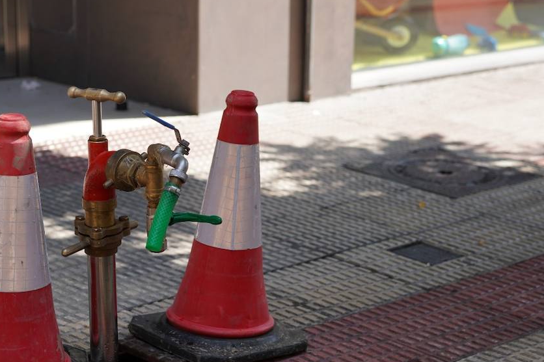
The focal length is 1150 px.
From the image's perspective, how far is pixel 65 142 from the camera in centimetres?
780

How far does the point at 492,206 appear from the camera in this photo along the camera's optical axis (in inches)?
265

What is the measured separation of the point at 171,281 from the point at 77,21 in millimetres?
4544

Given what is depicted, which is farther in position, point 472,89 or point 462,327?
point 472,89

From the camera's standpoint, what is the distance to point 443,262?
573 centimetres

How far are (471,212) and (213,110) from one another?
2.81 metres

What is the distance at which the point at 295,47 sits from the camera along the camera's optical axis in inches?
366

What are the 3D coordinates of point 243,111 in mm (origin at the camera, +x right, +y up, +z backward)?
(-109, 262, -4314)

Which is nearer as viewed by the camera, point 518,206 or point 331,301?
point 331,301

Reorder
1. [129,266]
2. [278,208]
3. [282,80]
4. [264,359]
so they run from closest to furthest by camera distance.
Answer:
1. [264,359]
2. [129,266]
3. [278,208]
4. [282,80]

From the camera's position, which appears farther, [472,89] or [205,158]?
[472,89]

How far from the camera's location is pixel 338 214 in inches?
254

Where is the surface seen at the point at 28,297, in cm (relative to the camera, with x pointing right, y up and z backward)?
(-84, -40, -395)

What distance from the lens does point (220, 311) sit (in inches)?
174

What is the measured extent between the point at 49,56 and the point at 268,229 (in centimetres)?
420

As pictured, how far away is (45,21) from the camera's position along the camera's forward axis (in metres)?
9.61

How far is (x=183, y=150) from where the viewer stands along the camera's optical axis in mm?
3966

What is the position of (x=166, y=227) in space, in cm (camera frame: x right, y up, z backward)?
(-36, -16, -388)

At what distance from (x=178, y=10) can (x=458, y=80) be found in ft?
10.4

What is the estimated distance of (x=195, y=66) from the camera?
858 centimetres

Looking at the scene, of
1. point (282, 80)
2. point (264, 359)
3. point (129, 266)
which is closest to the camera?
point (264, 359)

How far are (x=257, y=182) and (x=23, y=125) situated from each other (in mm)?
969

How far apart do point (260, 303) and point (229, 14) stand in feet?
15.1
